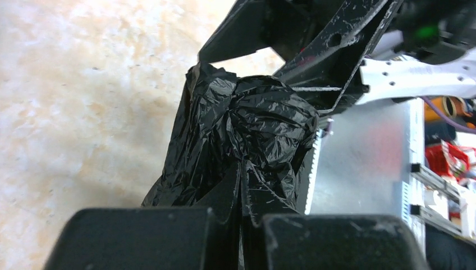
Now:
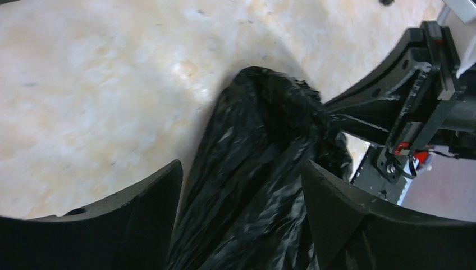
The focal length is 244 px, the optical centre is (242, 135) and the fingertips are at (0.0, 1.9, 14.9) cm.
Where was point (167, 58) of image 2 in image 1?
[77, 106]
